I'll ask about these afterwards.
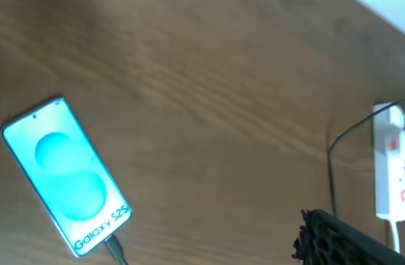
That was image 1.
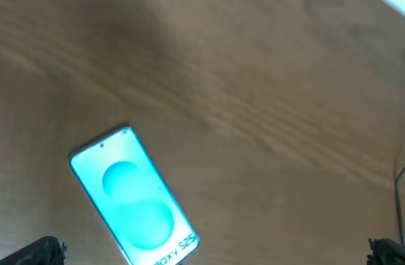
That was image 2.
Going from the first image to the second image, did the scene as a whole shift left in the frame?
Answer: no
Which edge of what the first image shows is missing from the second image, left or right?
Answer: right
